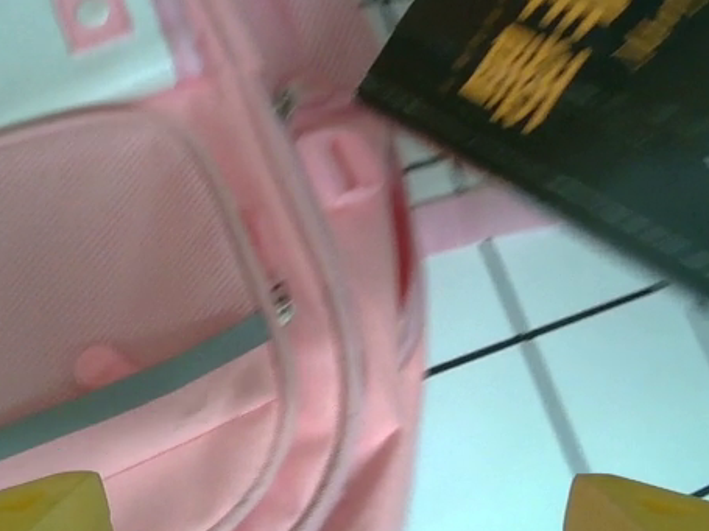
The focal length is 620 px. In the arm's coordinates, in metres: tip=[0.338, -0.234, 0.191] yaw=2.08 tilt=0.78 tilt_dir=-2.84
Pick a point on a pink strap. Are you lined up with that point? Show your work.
Pink strap: at (451, 223)
Spot straight below the gripper: (263, 484)
Offset right in the image ≈ 0.097 m
Offset up in the image ≈ 0.125 m
Image right, in the arm's axes = (cos(yaw), sin(yaw)) = (cos(2.08), sin(2.08)) = (-0.487, 0.873)
Image up, in the arm's axes = (-sin(yaw), cos(yaw)) = (-0.873, -0.487)
Move = offset right × image right + offset up × image up = 0.097 × (-0.487, 0.873) + 0.125 × (-0.873, -0.487) = (-0.156, 0.024) m
New position = tip + move = (0.338, -0.234) + (-0.156, 0.024) = (0.182, -0.210) m
Length of the move = √((-0.156)² + 0.024²) = 0.158 m
Lined up (within 0.02 m)? 0.158 ≥ 0.02, so no
